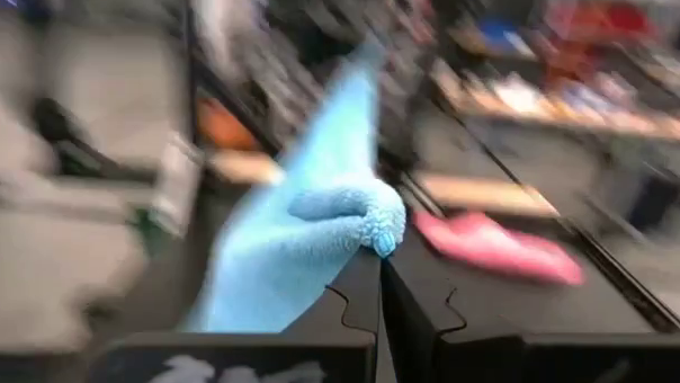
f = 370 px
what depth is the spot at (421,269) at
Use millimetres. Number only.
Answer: 84
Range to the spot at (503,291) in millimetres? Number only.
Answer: 512
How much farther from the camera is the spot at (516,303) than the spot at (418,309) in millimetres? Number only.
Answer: 426
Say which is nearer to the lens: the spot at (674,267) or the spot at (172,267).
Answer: spot at (172,267)
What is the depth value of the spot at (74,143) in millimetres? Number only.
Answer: 634
